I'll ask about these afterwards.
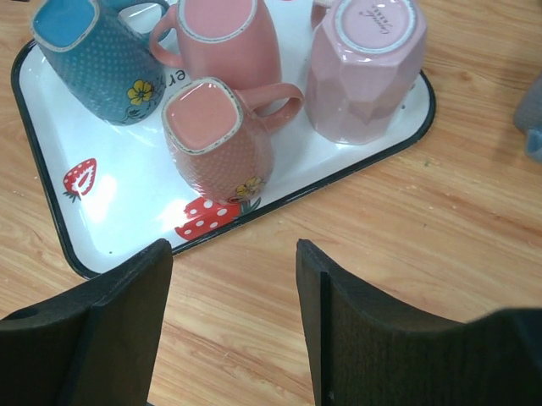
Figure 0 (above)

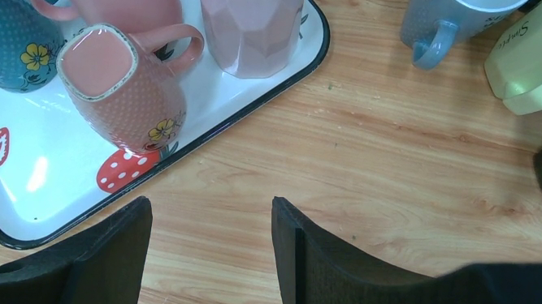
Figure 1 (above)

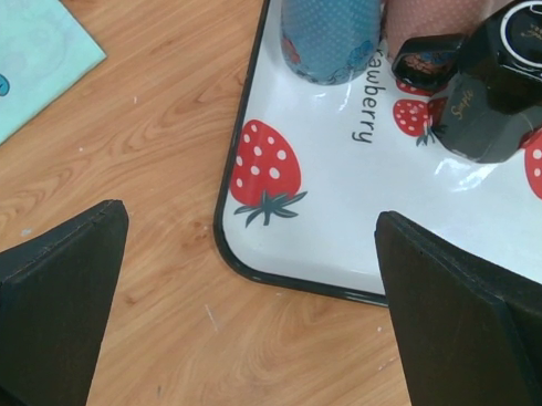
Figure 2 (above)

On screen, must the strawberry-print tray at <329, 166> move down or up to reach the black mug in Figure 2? up
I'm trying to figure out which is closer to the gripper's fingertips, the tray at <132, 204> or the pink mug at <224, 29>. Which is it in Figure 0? the pink mug
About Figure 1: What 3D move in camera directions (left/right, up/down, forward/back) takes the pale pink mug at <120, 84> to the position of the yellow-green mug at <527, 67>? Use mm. right: 289 mm, then up: 21 mm, then forward: 35 mm
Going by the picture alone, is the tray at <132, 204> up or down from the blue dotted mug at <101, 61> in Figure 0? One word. down
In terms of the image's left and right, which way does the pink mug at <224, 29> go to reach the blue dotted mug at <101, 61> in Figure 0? left
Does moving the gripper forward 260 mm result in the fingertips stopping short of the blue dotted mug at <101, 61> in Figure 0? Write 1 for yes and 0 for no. 0
